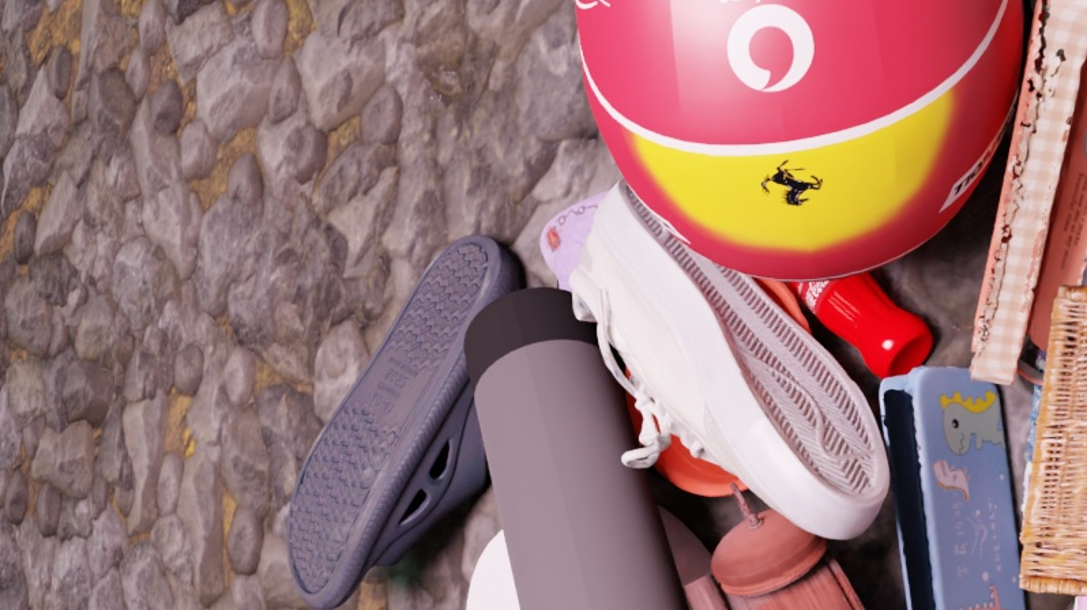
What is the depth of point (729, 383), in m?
0.582
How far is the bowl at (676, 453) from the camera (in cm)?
69.3
